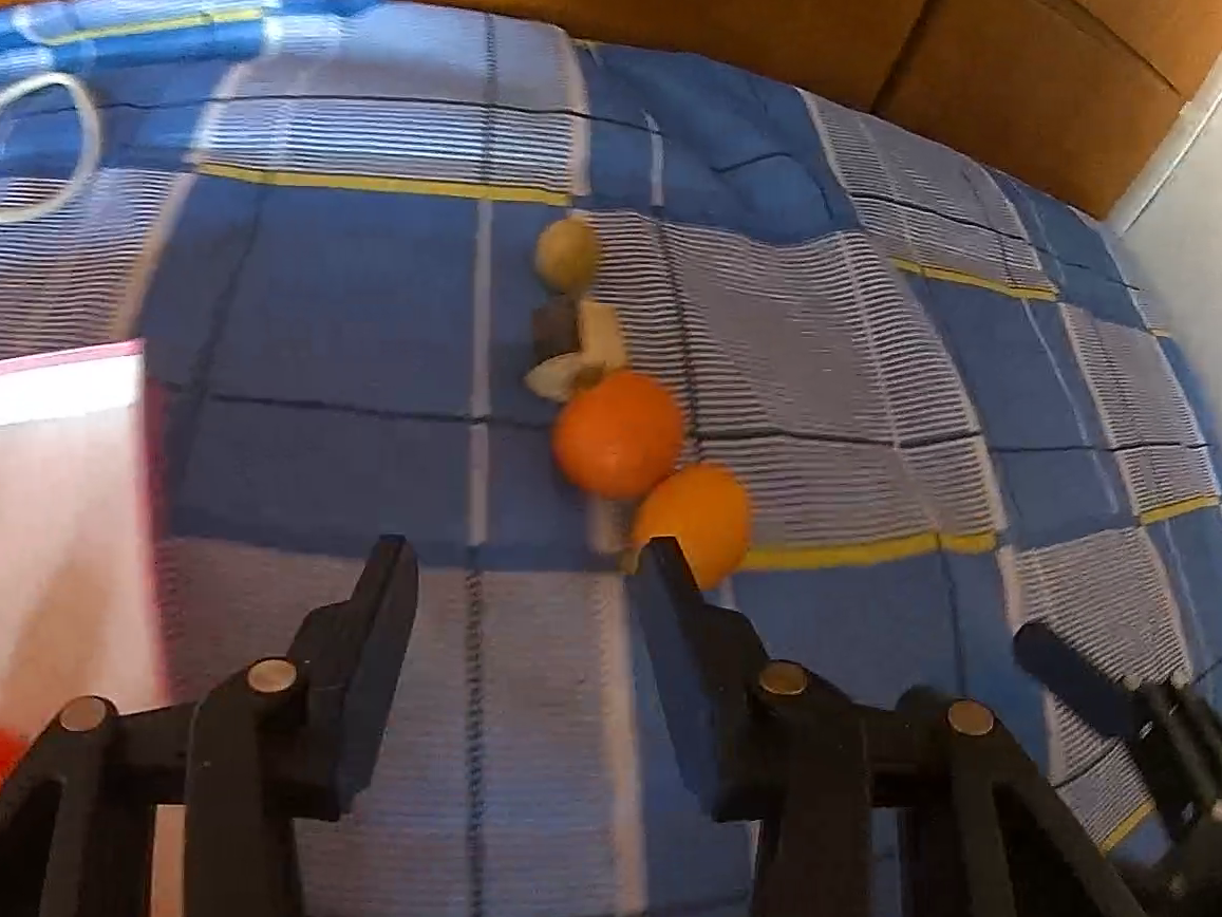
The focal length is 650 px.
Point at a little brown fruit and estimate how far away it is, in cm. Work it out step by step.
Pixel: (566, 250)
Edges: (538, 240), (598, 266)
Size in pixels = √((598 - 538)² + (266 - 240)²) = 65 px
Real size ≈ 2.5 cm
Depth = focal length · real size / size in pixels = 650 · 2.5 / 65 = 25.0 cm
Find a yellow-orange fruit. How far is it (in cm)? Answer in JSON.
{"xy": [696, 512], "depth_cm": 17.8}
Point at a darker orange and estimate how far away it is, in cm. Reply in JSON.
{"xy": [619, 433], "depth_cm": 18.6}
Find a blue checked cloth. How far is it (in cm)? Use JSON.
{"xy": [342, 280], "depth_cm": 23.4}
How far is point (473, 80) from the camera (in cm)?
29.5
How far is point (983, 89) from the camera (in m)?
0.375
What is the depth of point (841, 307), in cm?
26.9
